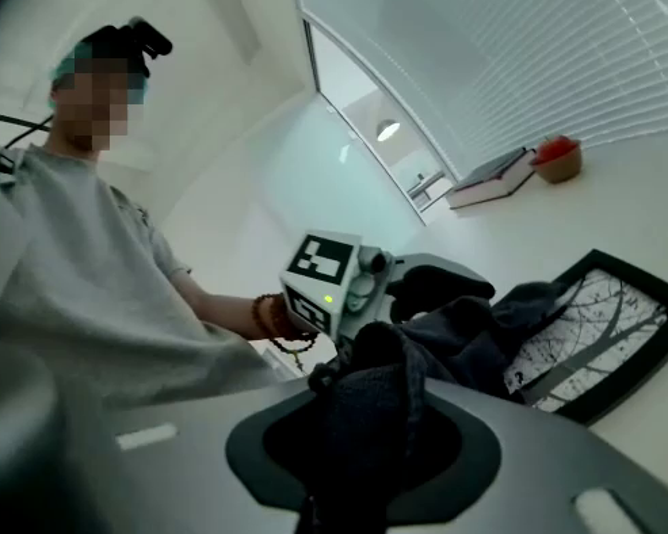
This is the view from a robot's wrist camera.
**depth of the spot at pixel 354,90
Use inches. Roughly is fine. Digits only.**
65

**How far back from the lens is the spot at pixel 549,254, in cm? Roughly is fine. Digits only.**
16

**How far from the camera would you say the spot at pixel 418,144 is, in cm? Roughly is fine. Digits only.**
228

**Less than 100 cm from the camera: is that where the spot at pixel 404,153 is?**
Nope.

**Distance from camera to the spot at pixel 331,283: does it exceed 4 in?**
Yep.

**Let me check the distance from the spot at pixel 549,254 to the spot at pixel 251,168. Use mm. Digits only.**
2233

